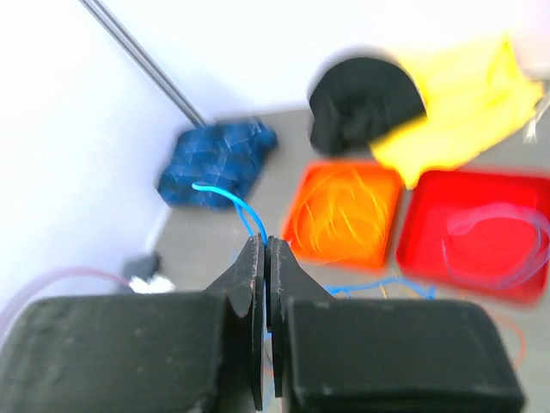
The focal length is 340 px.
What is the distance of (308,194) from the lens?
67.2cm

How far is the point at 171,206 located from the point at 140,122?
239 mm

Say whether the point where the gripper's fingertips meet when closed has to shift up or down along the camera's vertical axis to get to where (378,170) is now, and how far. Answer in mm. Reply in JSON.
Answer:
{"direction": "up", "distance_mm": 82}

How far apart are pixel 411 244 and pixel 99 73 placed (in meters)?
0.78

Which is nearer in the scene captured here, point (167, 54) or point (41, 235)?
point (41, 235)

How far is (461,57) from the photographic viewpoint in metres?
0.57

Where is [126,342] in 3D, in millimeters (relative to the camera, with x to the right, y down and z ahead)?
(-14, 13, 32)

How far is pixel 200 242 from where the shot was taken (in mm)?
793

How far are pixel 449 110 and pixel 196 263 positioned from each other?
0.60m

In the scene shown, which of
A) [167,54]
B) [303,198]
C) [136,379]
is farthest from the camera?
[167,54]

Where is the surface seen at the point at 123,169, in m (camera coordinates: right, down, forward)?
(-0.392, -0.095, 0.859)

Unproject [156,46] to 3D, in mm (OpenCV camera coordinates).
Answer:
(-301, -403, 842)

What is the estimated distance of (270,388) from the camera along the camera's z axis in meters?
0.10

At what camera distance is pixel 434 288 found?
0.51 meters

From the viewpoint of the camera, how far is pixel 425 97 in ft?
1.97

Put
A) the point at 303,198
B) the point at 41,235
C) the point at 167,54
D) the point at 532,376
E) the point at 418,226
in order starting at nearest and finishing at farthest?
the point at 532,376, the point at 418,226, the point at 303,198, the point at 41,235, the point at 167,54

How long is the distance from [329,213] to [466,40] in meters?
0.40

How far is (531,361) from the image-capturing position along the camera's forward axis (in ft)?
1.37

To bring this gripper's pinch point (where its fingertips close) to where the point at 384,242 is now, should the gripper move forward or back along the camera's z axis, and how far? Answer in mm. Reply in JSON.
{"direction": "forward", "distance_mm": 385}

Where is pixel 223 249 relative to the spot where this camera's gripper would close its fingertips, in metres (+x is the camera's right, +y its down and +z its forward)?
(-0.116, 0.079, 0.601)

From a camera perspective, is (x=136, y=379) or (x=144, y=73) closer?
(x=136, y=379)

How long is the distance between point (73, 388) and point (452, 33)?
0.73 m

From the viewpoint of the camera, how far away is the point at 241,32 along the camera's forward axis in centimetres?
72.8

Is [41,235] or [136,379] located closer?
[136,379]

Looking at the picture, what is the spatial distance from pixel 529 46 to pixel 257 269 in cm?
70.6

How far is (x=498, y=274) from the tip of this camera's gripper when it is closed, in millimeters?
470

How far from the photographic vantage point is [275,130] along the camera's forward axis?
2.875 feet
